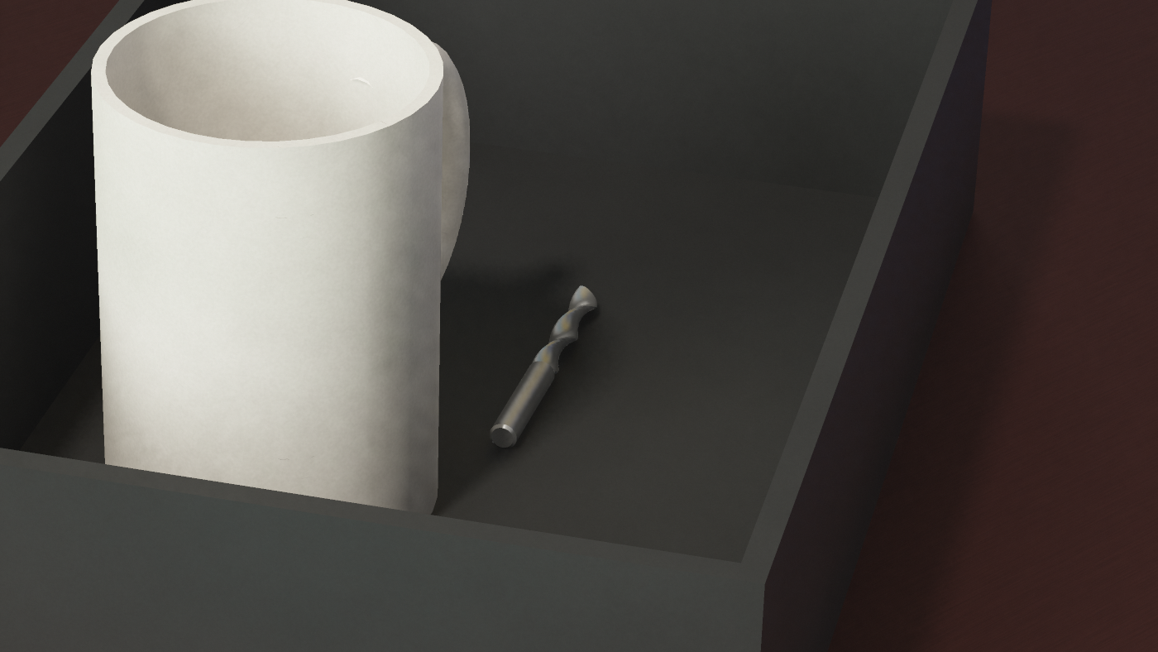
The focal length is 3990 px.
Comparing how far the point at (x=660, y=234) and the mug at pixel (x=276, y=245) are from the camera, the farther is the point at (x=660, y=234).
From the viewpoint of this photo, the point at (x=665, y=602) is 75.8 cm away.
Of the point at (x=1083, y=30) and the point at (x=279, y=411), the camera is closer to the point at (x=279, y=411).
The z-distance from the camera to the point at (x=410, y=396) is 87.4 cm.
